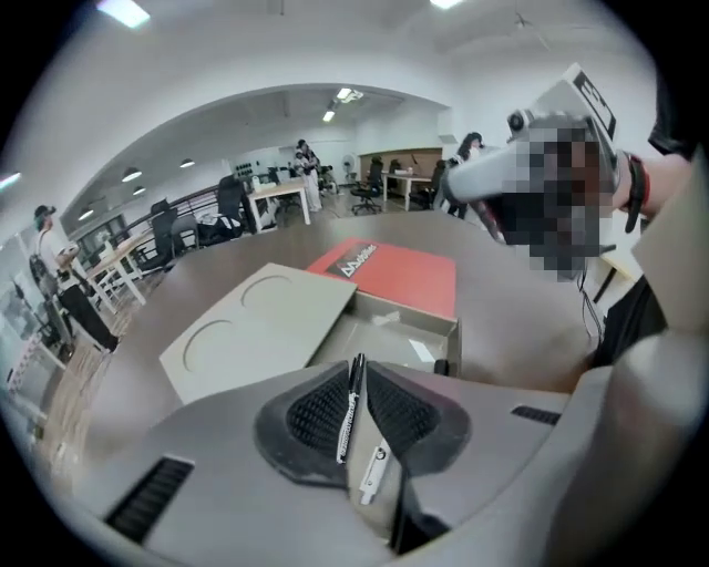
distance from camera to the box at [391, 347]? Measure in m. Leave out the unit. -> 0.208
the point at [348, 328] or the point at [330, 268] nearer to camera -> point at [348, 328]
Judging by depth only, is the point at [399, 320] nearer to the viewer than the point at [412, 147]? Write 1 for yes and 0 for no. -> 1
